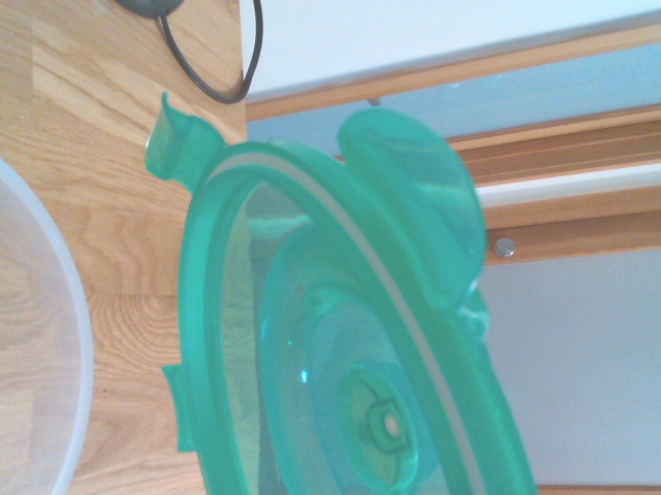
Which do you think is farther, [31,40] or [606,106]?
[606,106]

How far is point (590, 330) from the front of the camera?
8.790 ft

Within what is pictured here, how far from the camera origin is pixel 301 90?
111.2cm

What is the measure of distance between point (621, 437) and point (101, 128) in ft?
8.69

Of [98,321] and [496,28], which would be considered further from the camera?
[496,28]

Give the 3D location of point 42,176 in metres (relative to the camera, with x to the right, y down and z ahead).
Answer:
(-0.165, -0.037, 0.361)

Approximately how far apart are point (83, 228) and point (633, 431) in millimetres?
2652

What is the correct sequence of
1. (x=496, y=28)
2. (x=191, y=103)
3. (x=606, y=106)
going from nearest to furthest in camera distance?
(x=191, y=103) → (x=496, y=28) → (x=606, y=106)

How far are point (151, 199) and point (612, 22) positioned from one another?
0.77m

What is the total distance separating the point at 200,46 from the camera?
0.55 meters

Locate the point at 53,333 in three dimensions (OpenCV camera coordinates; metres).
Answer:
(-0.153, 0.051, 0.347)

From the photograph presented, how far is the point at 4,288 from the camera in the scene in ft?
1.06

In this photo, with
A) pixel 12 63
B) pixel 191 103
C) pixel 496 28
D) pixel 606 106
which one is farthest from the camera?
pixel 606 106

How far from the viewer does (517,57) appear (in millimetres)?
980

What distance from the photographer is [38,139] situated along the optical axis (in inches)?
14.19

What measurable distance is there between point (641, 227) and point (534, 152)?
0.79 meters

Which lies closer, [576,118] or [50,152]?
[50,152]

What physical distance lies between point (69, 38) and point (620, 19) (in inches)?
31.50

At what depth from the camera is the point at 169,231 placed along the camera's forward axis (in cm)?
46.8

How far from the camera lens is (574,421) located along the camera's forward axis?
2.62m

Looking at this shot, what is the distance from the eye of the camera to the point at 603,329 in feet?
8.73

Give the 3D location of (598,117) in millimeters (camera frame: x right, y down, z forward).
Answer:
(857, -403, 2035)

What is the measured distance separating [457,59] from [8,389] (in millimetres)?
861
